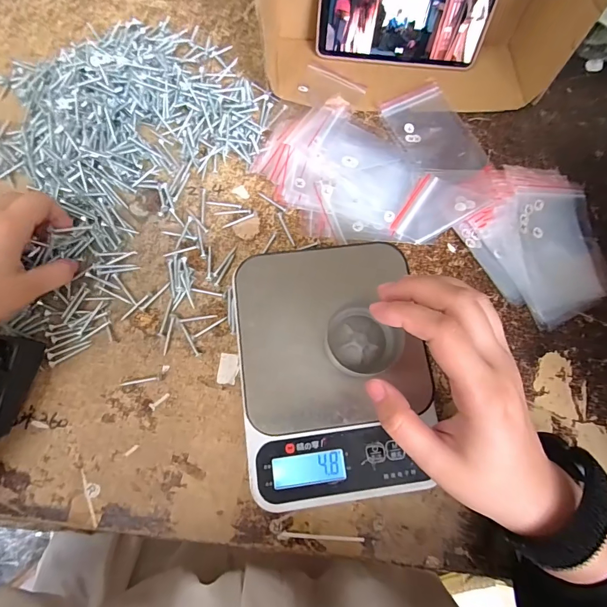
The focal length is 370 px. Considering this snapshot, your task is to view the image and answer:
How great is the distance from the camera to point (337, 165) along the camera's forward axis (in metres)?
0.36

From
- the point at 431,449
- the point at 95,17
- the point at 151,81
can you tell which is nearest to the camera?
the point at 431,449

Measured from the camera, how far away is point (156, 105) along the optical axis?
352mm

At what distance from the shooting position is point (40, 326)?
30.9 cm

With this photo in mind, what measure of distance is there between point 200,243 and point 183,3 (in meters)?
0.29

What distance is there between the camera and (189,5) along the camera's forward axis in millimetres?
415

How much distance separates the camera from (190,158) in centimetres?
35.6

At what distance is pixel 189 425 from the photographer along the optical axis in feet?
0.97

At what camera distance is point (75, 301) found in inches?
12.22

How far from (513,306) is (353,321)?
0.16m

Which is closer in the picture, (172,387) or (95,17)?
(172,387)

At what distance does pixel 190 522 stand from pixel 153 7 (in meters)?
0.51

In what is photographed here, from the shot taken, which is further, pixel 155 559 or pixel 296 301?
pixel 155 559

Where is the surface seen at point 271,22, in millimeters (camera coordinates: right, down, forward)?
(-33, -293, 391)

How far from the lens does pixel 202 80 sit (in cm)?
37.5

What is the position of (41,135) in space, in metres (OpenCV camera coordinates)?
(-0.244, -0.156, 0.349)

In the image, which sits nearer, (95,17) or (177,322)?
(177,322)

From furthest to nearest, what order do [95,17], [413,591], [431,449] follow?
[95,17] > [413,591] > [431,449]

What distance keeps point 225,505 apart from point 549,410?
0.27 m

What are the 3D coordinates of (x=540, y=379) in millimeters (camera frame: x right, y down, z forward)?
(203, 65, 321)

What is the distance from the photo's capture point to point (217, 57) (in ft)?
1.28

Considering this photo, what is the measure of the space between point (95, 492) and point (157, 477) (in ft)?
0.15

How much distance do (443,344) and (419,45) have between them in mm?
350
